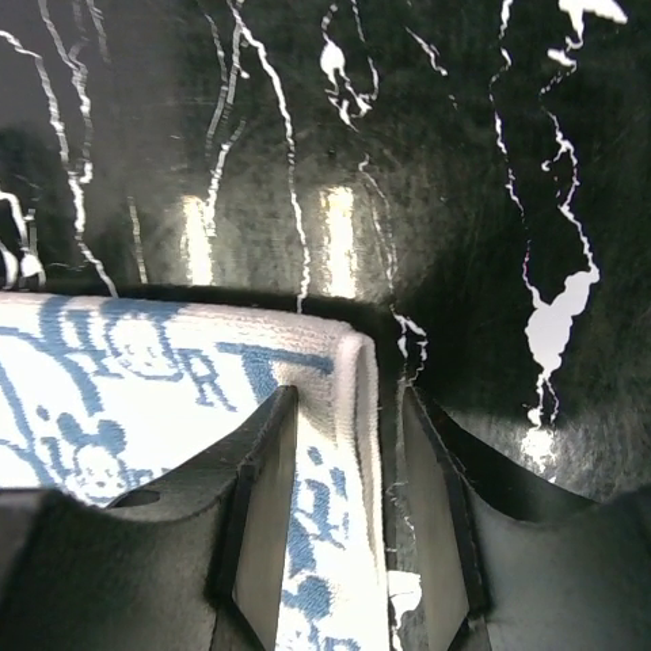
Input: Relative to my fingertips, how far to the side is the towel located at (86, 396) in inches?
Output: 3.6 inches left
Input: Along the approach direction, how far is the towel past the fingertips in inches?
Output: 0.8 inches
